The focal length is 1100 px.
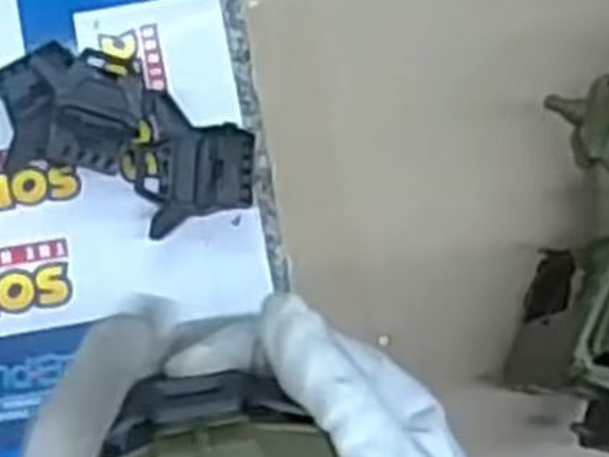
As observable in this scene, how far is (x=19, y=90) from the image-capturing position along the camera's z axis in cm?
52.1

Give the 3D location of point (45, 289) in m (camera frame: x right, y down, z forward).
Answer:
(-0.124, 0.029, 0.520)

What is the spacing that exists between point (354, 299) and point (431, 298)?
0.036 metres

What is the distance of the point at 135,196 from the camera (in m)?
0.536

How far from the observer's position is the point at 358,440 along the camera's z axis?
1.060 feet

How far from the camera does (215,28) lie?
1.835ft

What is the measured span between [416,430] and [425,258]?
0.708ft

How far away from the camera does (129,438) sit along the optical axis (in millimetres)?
324

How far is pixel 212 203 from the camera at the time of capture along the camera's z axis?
531 millimetres

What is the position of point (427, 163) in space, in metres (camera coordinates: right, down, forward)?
(0.056, -0.030, 0.555)

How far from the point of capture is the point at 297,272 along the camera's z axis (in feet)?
1.797

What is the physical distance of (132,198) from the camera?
1.759 ft

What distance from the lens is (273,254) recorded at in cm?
54.0

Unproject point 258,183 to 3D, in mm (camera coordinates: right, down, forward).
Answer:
(-24, -22, 546)
